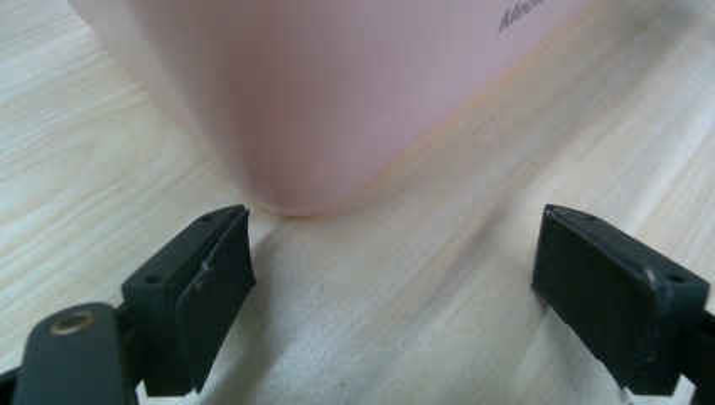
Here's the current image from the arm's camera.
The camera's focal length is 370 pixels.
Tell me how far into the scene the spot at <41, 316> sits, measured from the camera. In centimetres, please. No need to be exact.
10 centimetres
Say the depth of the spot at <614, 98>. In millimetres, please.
139 millimetres
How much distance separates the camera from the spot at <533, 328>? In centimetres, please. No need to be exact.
10 centimetres
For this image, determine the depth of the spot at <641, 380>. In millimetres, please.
63 millimetres
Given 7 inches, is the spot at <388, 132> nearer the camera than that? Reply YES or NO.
YES
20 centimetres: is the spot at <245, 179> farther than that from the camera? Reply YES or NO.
NO
